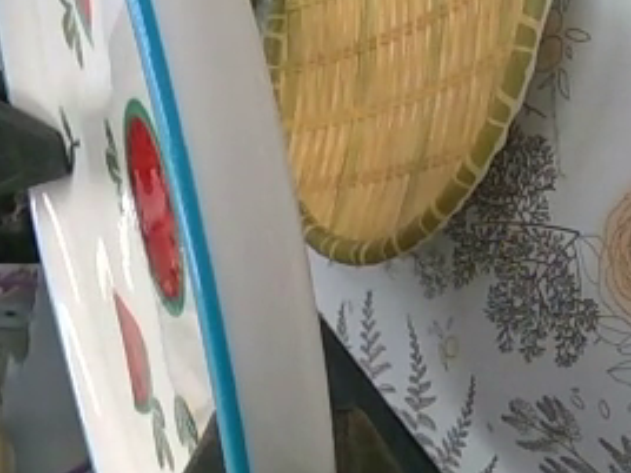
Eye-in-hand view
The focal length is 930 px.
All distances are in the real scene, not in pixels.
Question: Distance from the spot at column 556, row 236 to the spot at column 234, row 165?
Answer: 20.9cm

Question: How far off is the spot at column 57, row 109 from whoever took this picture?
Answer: 25.5cm

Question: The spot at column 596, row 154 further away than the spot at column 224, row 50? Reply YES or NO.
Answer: YES

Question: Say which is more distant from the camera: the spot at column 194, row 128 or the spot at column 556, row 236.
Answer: The spot at column 556, row 236

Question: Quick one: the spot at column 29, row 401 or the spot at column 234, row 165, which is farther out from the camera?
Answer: The spot at column 29, row 401

